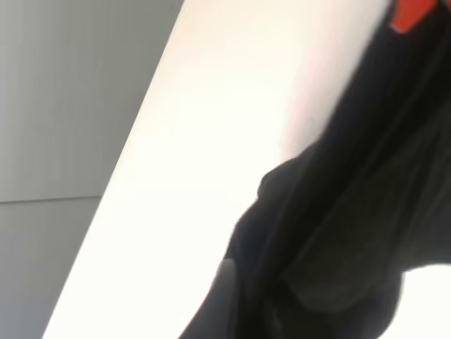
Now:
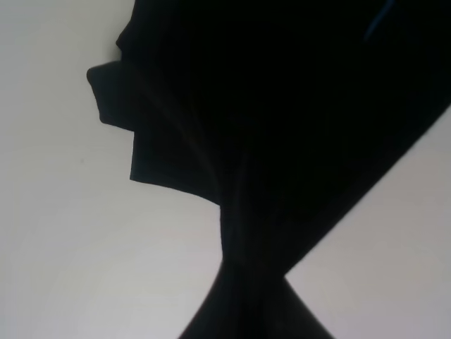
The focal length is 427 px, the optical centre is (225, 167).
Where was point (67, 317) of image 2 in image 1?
out of view
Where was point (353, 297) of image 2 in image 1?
out of view
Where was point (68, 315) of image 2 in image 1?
out of view
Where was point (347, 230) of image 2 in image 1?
out of view
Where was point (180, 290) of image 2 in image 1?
out of view
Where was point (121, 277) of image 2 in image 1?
out of view
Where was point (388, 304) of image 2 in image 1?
out of view
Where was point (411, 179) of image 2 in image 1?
out of view
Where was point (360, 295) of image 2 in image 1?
out of view
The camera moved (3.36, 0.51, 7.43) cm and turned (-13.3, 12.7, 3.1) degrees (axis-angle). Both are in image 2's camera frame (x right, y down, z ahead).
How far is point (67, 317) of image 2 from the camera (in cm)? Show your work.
Same point in image 1: out of view, so can't triangulate
Depth by eye ≈ 39.9 cm
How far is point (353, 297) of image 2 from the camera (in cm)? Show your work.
Same point in image 1: out of view, so can't triangulate
Depth by eye ≈ 31.9 cm
